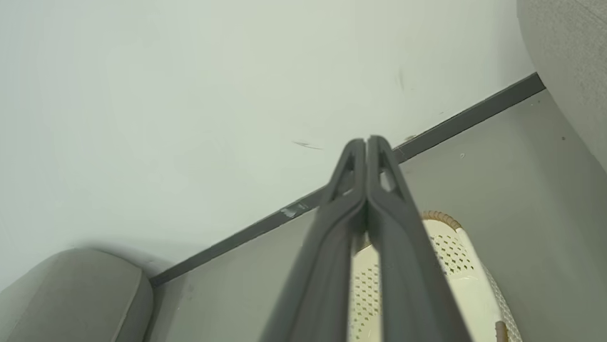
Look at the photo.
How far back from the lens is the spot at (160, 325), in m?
Maybe 1.113 m.

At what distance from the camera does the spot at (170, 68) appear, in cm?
The depth is 64.5 cm.

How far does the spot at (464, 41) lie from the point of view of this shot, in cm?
The camera is 53.5 cm from the spot at (464, 41).

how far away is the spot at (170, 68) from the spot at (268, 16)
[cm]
About 21.3 cm, straight-line.

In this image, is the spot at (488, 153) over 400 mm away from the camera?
yes

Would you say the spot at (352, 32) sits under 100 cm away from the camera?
yes

